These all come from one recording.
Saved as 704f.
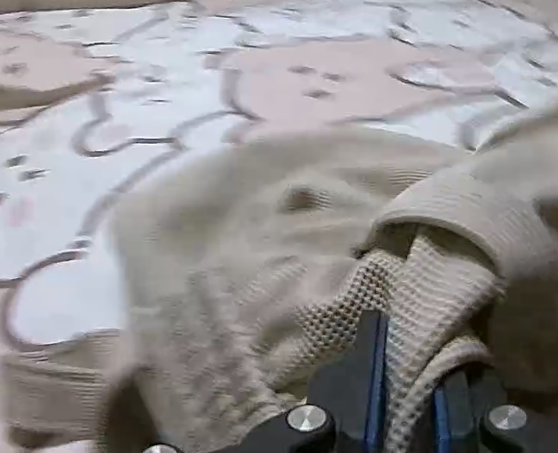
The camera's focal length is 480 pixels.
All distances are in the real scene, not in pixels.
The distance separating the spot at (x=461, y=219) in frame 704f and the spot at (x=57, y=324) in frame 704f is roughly 28.1 centimetres.
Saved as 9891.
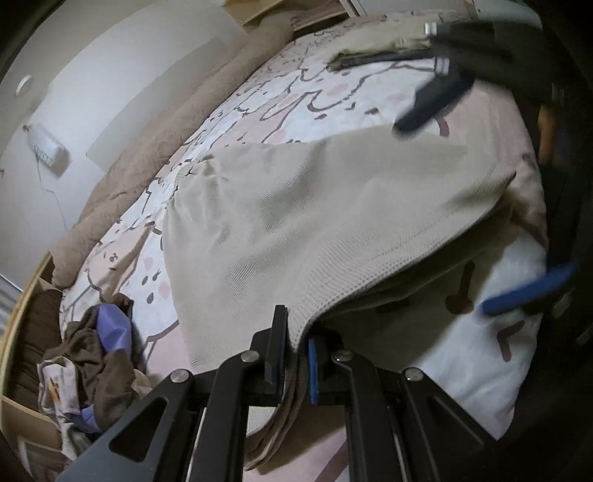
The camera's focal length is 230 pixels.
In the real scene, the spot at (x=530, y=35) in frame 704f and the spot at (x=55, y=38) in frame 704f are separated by 82.3 centimetres, point to point.
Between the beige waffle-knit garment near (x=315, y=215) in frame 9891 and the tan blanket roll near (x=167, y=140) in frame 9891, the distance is 96.9 centimetres.
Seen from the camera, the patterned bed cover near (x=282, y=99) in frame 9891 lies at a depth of 50.1 centimetres.
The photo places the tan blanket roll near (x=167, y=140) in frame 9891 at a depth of 81.6 centimetres.
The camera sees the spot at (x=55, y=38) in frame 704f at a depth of 77.3 centimetres.
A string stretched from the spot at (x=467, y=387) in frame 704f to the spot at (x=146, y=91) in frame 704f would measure 59.4 centimetres.
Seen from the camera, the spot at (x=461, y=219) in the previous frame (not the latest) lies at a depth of 10.9 centimetres.
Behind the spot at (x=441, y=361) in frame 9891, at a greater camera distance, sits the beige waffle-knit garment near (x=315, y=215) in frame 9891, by 10.6 centimetres.
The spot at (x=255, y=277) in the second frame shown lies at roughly 21.7 centimetres from the camera.
